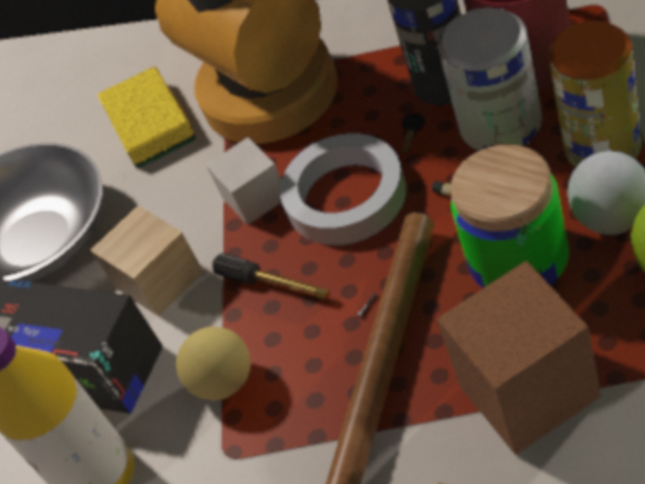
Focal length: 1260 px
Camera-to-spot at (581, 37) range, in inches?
38.7 in
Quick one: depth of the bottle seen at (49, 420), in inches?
35.1 in
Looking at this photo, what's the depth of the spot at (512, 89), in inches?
40.7 in
